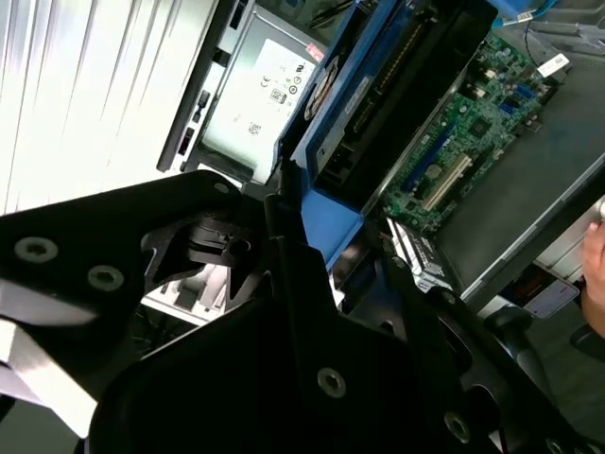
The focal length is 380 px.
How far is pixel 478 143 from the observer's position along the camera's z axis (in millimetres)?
465

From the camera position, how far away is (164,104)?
0.30 m

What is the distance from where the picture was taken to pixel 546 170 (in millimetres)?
379

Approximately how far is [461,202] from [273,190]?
44.0 cm

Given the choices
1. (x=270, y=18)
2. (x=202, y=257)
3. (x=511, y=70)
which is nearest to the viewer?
(x=202, y=257)

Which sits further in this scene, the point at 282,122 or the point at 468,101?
the point at 468,101

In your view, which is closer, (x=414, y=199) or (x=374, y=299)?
(x=374, y=299)

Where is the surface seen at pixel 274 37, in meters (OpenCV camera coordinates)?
(-0.020, -0.143, 0.284)

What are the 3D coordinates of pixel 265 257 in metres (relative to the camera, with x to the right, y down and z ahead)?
(-0.009, 0.008, 0.096)

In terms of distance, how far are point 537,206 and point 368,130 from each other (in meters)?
0.31

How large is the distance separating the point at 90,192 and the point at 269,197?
1.667ft

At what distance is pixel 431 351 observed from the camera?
84 millimetres

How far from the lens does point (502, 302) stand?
0.62 meters

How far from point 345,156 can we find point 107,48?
1.397 ft

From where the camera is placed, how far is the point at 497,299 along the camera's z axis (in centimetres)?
61.5

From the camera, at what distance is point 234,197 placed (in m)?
0.11

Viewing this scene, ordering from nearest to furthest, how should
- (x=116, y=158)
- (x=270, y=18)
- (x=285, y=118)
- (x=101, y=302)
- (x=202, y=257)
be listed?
(x=101, y=302)
(x=202, y=257)
(x=270, y=18)
(x=285, y=118)
(x=116, y=158)

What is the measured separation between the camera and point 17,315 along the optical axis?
0.06 meters

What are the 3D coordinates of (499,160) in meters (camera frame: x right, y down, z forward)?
(0.253, -0.083, 0.473)

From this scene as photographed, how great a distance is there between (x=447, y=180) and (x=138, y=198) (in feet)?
1.50

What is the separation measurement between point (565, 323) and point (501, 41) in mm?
1646

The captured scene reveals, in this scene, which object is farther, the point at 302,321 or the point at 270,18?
the point at 270,18

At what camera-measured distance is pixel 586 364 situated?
5.708 feet
